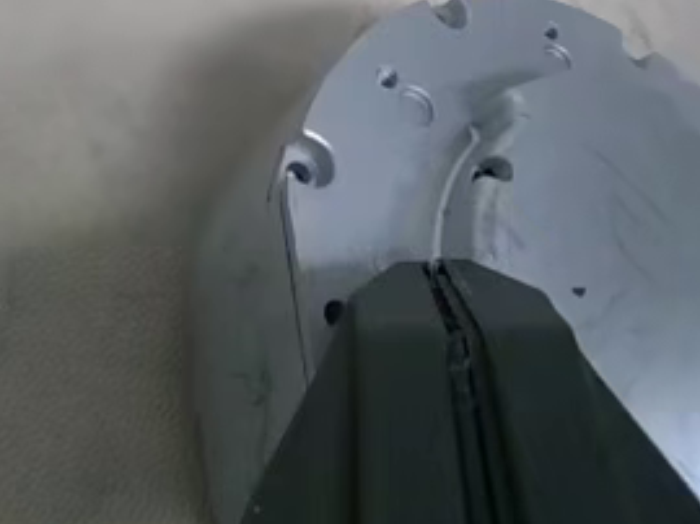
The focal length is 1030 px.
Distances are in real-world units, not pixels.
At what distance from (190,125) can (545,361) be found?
0.083 metres

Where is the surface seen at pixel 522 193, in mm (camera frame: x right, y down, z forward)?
(20, -8, 122)

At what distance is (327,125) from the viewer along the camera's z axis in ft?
0.376

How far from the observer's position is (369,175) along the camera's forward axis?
11.5 centimetres

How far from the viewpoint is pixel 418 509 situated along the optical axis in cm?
6.3

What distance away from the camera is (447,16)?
0.437ft

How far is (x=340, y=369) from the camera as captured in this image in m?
0.077

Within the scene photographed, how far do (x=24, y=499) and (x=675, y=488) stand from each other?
74 millimetres

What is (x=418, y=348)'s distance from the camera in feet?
0.244

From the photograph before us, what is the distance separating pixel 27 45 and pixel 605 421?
9.7 cm

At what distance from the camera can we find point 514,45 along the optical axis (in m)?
0.135

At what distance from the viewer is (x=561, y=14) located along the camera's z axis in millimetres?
142

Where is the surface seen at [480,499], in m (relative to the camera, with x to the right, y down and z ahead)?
(0.008, 0.015, 0.064)

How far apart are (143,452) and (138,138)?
0.140ft

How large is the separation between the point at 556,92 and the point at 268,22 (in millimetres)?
50

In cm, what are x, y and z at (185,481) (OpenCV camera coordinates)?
(-2.0, 2.6, 12.3)

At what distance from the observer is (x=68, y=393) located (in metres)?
0.121

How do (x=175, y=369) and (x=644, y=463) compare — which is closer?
(x=644, y=463)

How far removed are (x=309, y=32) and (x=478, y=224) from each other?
0.191 feet

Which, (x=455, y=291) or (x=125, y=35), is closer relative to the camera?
(x=455, y=291)

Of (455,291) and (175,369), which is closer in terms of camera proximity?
(455,291)
